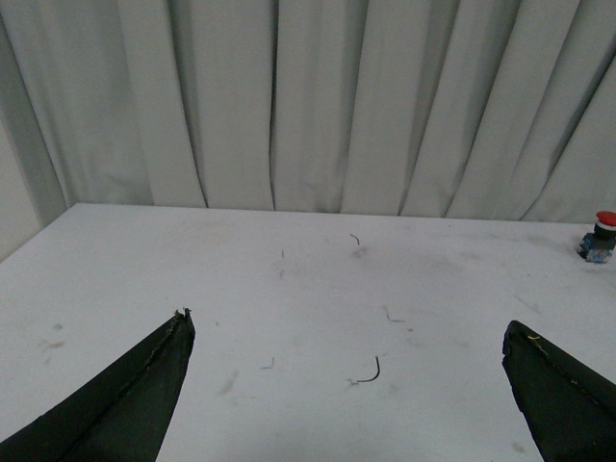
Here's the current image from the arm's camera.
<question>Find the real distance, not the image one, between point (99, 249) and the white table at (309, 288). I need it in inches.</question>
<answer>12.9 inches</answer>
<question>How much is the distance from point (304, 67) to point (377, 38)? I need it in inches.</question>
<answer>4.2 inches</answer>
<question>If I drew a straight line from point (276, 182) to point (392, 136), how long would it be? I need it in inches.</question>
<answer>8.1 inches</answer>
